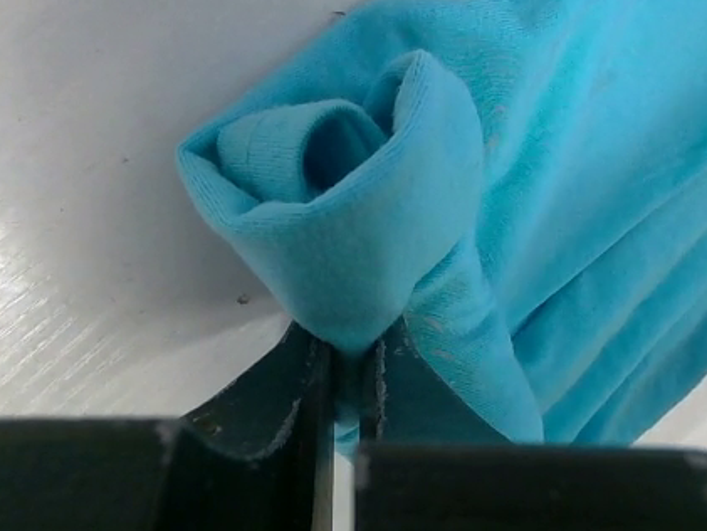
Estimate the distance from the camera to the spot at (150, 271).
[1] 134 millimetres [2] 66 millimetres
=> 1
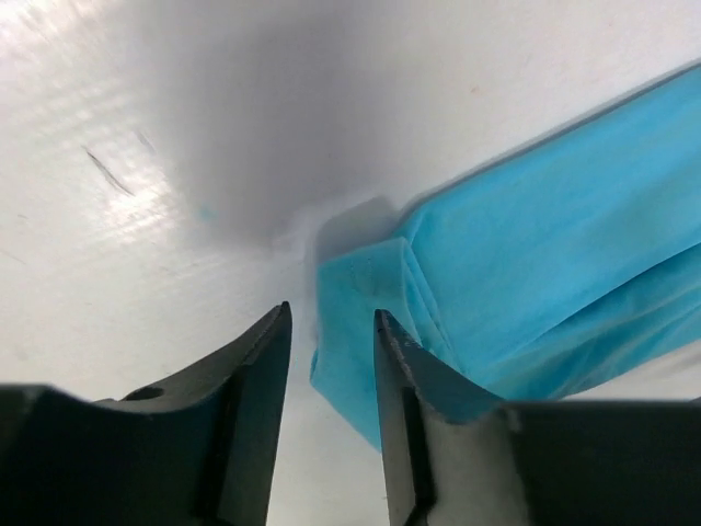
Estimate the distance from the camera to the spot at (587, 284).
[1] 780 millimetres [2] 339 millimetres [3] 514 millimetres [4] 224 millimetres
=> 4
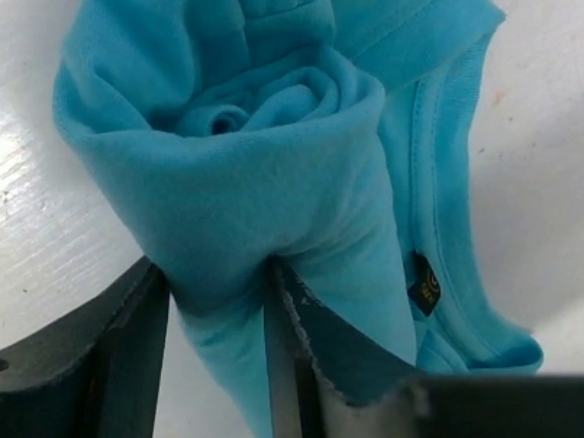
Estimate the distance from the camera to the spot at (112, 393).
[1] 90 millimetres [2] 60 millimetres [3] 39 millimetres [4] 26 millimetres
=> 1
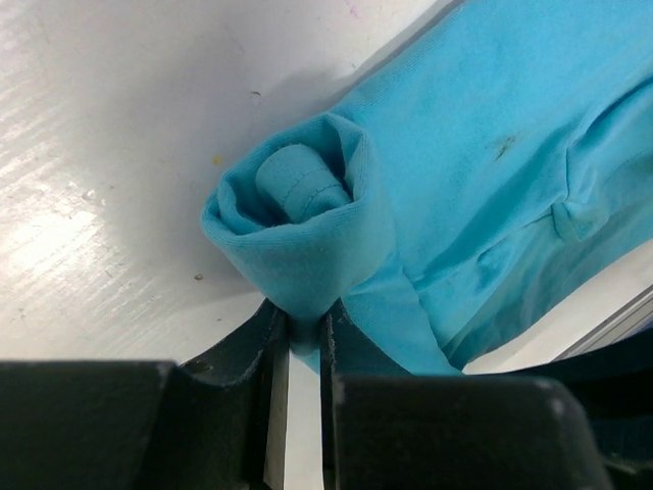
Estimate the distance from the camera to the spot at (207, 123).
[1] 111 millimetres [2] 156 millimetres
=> 1
